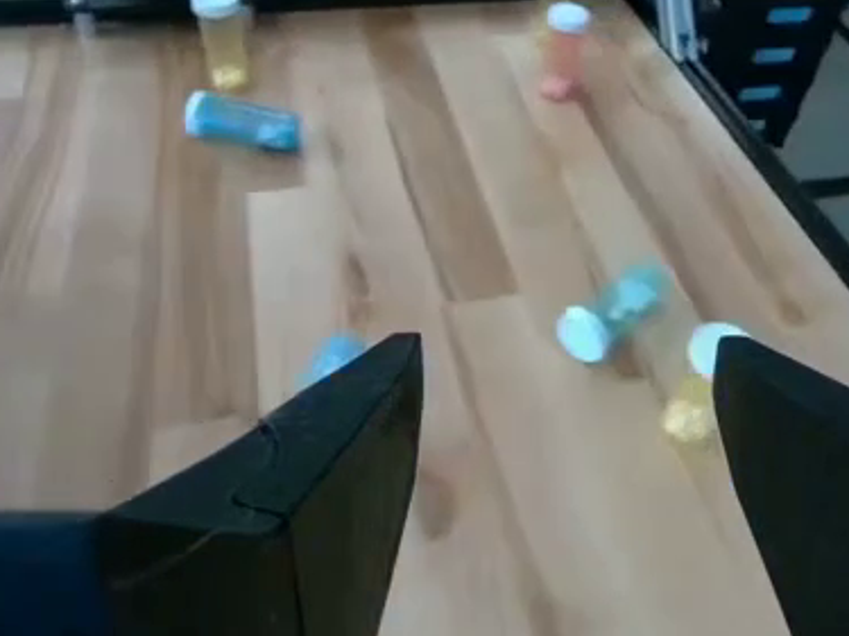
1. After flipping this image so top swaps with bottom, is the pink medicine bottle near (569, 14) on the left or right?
right
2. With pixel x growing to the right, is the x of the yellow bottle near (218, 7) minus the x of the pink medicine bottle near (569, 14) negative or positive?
negative
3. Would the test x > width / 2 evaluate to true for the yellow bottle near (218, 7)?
no
